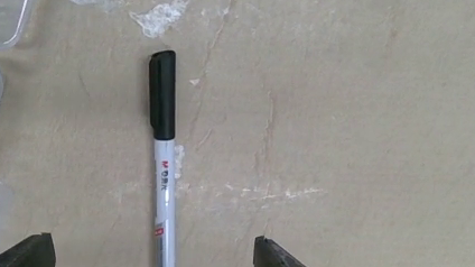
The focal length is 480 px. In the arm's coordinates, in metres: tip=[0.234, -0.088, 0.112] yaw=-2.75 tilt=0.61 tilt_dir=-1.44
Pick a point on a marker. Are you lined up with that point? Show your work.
Marker: at (164, 60)
Going straight down, the gripper lands at: (123, 166)
Gap right in the picture ≈ 0.019 m
Gap up in the picture ≈ 0.054 m
Picture right, in the arm's axes = (cos(yaw), sin(yaw)) = (cos(-2.75), sin(-2.75)) = (-0.924, -0.382)
Picture up, in the arm's axes = (-sin(yaw), cos(yaw)) = (0.382, -0.924)
Move = gap right × picture right + gap up × picture up = 0.019 × (-0.924, -0.382) + 0.054 × (0.382, -0.924) = (0.003, -0.057) m
Target = tip + move = (0.234, -0.088) + (0.003, -0.057) = (0.237, -0.145) m
Length of the move = √(0.003² + (-0.057)²) = 0.057 m
Lined up (within 0.02 m)? 0.057 ≥ 0.02, so no
